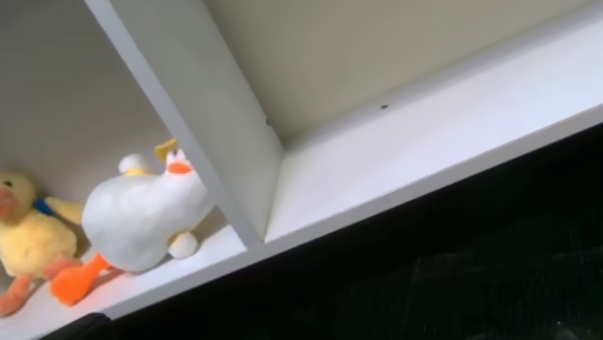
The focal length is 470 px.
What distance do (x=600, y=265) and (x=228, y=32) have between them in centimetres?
38.4

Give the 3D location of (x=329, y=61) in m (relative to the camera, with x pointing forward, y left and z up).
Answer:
(0.487, -0.030, 0.112)

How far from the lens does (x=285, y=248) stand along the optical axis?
0.337 m

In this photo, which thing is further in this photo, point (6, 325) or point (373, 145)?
point (6, 325)

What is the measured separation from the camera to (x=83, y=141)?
49.5 centimetres

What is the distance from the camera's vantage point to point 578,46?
37.3cm

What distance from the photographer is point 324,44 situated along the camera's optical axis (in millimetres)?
480

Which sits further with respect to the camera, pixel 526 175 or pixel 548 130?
pixel 526 175

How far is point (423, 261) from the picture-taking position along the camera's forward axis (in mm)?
372

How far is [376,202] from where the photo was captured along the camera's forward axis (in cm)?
31.9

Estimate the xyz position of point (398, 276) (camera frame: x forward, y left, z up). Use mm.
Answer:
(372, -80, -87)

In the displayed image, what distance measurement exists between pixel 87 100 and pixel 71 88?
0.055 feet

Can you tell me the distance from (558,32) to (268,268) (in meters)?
0.362

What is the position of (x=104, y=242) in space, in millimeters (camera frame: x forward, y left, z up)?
(377, 154, -57)

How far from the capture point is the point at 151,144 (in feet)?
1.614

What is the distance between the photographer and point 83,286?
403 mm

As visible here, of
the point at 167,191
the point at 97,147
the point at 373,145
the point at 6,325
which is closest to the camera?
the point at 167,191

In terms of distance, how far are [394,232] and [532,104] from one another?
0.163m

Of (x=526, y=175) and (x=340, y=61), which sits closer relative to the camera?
(x=526, y=175)

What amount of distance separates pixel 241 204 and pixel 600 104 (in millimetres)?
246

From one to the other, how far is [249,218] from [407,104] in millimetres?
199

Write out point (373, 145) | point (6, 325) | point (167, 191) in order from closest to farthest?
point (167, 191) < point (373, 145) < point (6, 325)

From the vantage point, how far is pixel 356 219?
1.063 feet
